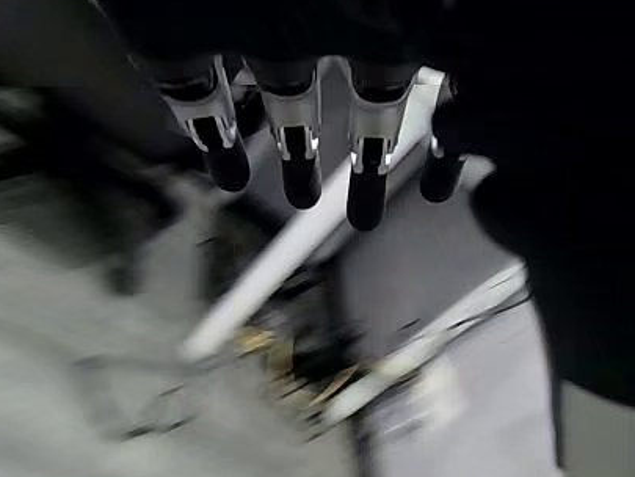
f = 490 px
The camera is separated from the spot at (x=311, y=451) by 98 centimetres.
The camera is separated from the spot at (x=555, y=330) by 7 centimetres.
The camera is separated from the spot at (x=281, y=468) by 90 centimetres.
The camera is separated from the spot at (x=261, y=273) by 81 centimetres.
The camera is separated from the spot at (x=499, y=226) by 6 centimetres.
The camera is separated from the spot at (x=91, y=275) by 92 centimetres.
